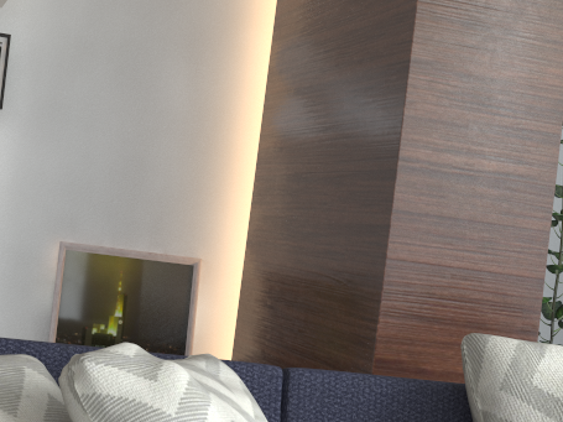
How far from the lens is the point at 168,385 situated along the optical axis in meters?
1.29

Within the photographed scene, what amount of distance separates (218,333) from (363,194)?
1.11 meters

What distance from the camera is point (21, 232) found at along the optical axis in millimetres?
3587

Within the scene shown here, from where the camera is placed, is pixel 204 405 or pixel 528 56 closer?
pixel 204 405

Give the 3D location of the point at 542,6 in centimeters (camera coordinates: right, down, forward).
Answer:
(67, -53, 292)

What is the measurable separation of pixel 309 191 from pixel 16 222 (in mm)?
1014

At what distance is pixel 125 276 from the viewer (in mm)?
3705

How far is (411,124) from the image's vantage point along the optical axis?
2793mm

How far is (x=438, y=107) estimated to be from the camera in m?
2.82

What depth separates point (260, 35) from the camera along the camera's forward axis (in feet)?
12.7

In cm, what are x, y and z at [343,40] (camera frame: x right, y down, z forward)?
(18, -49, 319)

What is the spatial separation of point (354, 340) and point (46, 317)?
48.3 inches

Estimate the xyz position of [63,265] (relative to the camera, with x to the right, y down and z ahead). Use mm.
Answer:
(-731, 184, 3625)

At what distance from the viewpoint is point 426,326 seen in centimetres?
282

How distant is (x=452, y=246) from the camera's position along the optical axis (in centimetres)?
284

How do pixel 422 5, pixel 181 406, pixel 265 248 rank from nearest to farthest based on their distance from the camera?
pixel 181 406 → pixel 422 5 → pixel 265 248

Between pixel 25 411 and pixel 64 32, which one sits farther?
pixel 64 32

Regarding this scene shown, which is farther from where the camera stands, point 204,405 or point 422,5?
point 422,5

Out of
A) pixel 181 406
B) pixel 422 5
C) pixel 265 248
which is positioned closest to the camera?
pixel 181 406

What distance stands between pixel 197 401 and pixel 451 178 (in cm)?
165

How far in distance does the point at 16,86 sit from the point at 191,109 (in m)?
0.61

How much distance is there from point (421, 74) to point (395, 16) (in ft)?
0.65

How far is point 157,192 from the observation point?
3754mm
